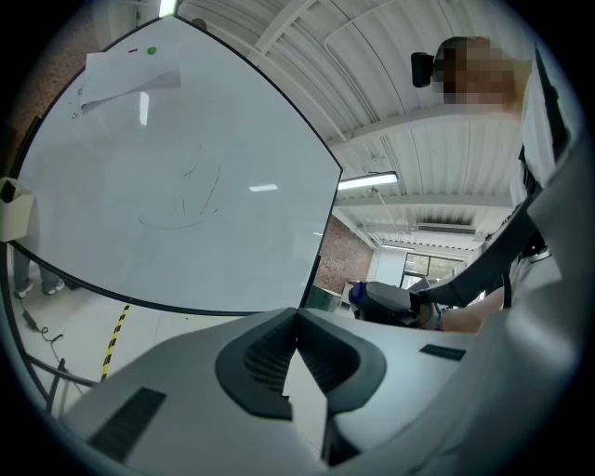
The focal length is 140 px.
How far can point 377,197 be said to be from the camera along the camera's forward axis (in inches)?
128.21

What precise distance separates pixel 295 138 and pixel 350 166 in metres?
2.45

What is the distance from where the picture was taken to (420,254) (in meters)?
4.91

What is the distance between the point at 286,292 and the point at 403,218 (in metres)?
4.46

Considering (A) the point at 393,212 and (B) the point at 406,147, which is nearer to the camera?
(B) the point at 406,147

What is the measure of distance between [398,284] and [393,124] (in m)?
5.54

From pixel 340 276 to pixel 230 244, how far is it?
15.797ft

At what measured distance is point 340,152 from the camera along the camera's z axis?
226.8cm

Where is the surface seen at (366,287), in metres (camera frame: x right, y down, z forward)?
(0.100, 0.076, 0.189)

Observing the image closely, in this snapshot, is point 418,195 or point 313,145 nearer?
point 313,145

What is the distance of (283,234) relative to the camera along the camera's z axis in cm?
61.8

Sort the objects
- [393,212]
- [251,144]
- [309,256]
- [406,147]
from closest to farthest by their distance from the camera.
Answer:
[251,144], [309,256], [406,147], [393,212]

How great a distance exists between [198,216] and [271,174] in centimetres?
31.4

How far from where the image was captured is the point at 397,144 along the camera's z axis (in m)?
1.67

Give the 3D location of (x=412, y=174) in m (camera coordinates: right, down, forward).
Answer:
(2.122, -1.166, 2.073)

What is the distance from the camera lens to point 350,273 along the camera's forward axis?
5057mm

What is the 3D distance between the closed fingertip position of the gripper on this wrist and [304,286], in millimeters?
709

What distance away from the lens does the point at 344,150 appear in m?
2.19

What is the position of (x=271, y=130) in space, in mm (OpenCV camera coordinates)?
(-115, -441, 496)

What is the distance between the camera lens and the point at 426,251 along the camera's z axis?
14.693 ft

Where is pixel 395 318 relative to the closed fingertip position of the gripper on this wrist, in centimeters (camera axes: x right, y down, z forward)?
(14.9, 7.9, 7.2)

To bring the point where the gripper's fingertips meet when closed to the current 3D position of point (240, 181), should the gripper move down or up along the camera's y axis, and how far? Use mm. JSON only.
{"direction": "up", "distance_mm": 244}

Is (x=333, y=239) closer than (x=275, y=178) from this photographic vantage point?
No

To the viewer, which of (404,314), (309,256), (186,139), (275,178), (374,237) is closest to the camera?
(404,314)

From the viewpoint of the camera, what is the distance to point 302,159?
2.118ft

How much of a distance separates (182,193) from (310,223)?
573mm

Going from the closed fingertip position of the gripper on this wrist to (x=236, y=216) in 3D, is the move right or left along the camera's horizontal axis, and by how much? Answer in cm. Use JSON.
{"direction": "left", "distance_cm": 22.2}
